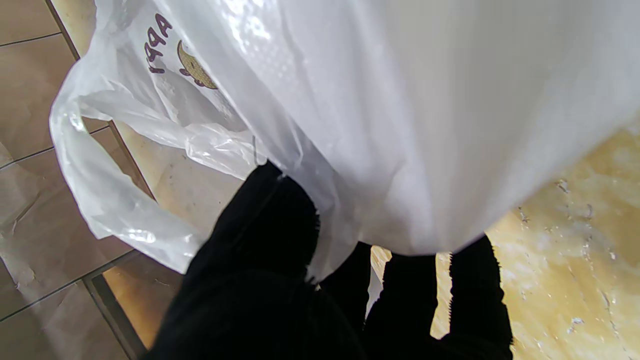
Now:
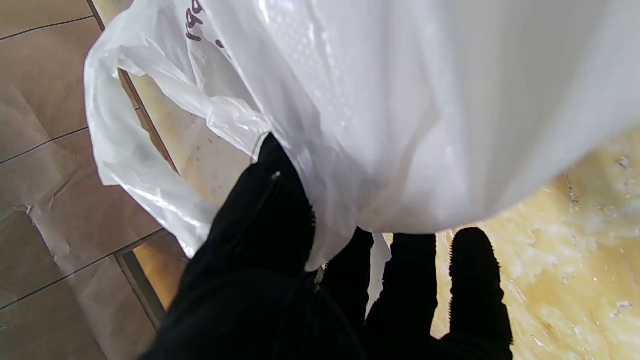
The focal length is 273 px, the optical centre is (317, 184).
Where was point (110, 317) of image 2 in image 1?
[78, 345]
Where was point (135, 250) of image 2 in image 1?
[104, 273]
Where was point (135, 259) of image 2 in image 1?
[105, 282]
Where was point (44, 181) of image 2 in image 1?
[7, 205]
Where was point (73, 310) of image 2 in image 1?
[38, 340]
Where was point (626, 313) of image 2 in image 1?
[580, 329]
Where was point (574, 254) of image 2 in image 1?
[529, 271]
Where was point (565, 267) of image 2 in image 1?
[522, 283]
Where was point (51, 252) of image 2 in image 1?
[14, 279]
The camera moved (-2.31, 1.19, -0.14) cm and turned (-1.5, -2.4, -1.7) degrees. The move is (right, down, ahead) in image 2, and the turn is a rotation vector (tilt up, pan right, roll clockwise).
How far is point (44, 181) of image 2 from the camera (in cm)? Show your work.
In image 1: (7, 205)
Lens distortion: too large to triangulate
Depth by eye: about 46.3 cm
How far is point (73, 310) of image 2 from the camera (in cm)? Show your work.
In image 1: (38, 340)
Lens distortion: too large to triangulate
Depth by eye: about 44.3 cm
